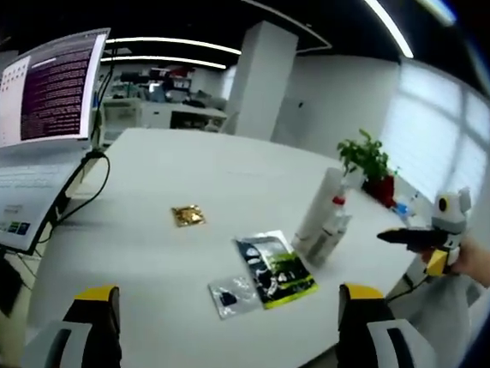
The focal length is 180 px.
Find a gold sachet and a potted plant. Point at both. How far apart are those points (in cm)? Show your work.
Gold sachet: at (188, 215), depth ≈ 38.6 cm
Potted plant: at (368, 159), depth ≈ 80.0 cm
Gap in the image plane ≈ 94.5 cm
Depth gap = 80.0 - 38.6 = 41.4 cm
Total distance = sqrt(gap in the image plane^2 + depth gap^2) = sqrt(94.5^2 + 41.4^2) = 103.2 cm
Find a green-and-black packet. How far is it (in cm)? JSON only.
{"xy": [275, 268], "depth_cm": 30.8}
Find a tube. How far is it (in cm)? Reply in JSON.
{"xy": [319, 204], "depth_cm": 30.1}
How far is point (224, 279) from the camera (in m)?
0.274
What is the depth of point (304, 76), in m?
2.780
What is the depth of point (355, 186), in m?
0.938
